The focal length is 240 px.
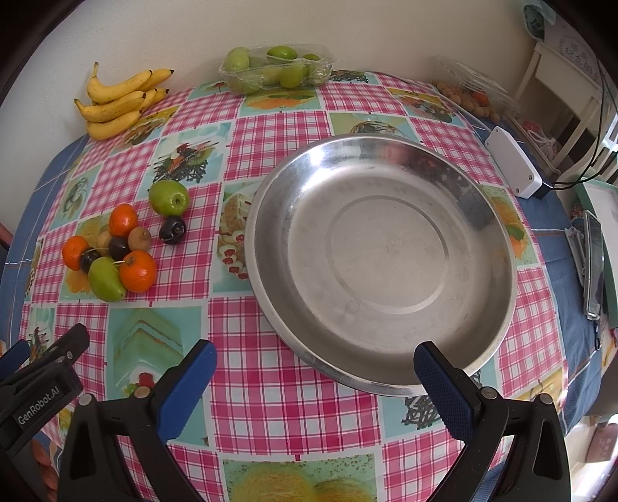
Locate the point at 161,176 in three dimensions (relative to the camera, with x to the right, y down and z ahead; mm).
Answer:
(-189, -119, 233)

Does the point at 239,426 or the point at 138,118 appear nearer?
the point at 239,426

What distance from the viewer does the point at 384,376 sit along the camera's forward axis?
0.449ft

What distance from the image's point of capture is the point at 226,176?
0.745ft

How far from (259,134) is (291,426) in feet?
1.002

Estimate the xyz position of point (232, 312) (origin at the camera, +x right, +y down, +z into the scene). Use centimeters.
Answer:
(-6.3, 3.1, 17.4)

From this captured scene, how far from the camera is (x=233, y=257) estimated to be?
0.192 m

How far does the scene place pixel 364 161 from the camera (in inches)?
8.71

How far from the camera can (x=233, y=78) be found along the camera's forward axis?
257mm

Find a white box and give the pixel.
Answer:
[512, 168]

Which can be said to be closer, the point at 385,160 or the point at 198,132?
the point at 385,160

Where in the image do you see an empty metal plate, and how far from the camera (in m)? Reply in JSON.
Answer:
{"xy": [382, 255], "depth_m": 0.195}

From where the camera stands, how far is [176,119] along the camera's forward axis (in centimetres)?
27.8

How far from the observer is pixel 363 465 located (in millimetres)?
130

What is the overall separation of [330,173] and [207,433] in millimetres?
254

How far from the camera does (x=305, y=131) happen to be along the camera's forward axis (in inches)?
10.06

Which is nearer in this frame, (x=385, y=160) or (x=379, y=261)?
(x=379, y=261)

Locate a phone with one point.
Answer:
(593, 263)

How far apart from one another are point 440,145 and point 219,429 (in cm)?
40.0

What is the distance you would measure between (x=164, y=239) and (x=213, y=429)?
0.165m
